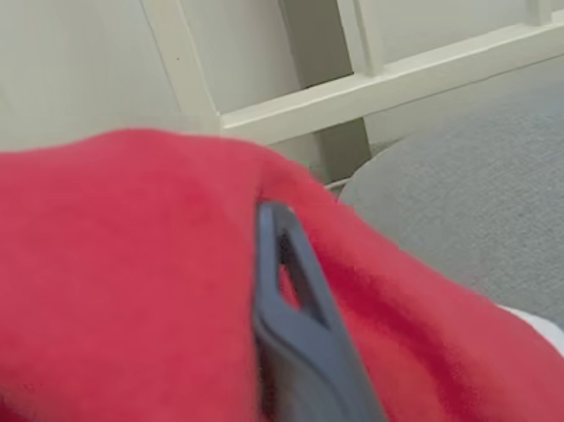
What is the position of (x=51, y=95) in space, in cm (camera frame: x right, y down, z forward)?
(-32.5, -16.1, 93.7)

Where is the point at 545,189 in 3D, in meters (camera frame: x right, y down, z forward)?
(0.132, -0.011, 0.359)

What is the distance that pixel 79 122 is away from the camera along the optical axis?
934 millimetres

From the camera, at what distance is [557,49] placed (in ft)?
2.453

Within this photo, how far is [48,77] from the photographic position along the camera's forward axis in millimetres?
924

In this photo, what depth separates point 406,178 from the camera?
16.82 inches

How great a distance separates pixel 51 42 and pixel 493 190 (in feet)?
2.327

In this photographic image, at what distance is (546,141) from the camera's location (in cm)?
39.4

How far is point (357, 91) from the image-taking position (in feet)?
2.416

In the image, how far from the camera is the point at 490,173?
38.8cm

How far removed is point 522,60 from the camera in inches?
29.56

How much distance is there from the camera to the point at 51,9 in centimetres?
87.9

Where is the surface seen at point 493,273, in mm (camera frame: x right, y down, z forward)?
(98, 29, 332)
